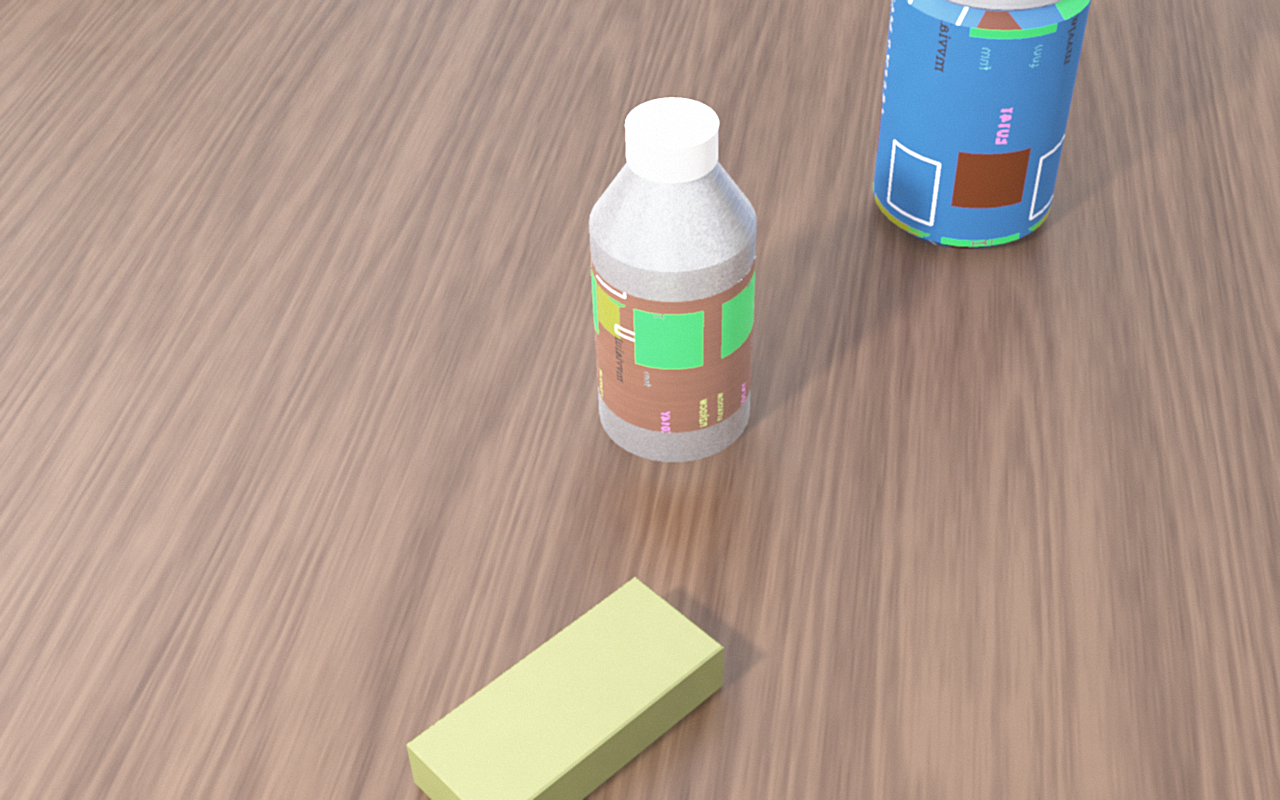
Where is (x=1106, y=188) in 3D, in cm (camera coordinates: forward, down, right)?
(68.3, -9.4, 20.7)

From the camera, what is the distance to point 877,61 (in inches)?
30.19

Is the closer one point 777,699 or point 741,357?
point 777,699

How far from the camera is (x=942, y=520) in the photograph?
539 millimetres

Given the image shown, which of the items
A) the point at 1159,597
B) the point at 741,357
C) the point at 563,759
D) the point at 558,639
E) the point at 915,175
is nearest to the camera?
the point at 563,759

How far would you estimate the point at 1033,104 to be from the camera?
601 millimetres

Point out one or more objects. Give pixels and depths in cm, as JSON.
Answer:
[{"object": "bottle", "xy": [673, 289], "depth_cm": 50.9}]

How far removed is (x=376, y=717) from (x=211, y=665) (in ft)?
0.197

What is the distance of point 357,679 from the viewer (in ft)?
1.621

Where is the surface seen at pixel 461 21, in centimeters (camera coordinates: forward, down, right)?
(80.5, -19.8, -9.3)

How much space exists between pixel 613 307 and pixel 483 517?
0.089m

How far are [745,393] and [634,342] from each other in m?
0.055

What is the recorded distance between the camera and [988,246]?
0.648 metres

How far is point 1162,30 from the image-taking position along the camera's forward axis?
0.783 meters

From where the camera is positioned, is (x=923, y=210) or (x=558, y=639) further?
(x=923, y=210)

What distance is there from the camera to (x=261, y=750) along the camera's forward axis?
1.559ft

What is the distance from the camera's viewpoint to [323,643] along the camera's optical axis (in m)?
0.505

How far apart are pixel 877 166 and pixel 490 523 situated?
0.242 meters
